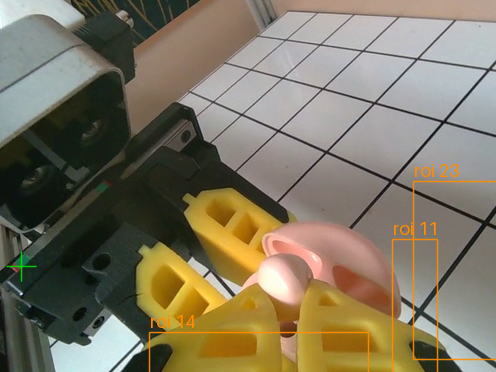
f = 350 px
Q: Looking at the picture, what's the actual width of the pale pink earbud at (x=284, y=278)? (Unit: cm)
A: 1.2
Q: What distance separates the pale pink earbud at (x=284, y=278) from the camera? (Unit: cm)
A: 8.3
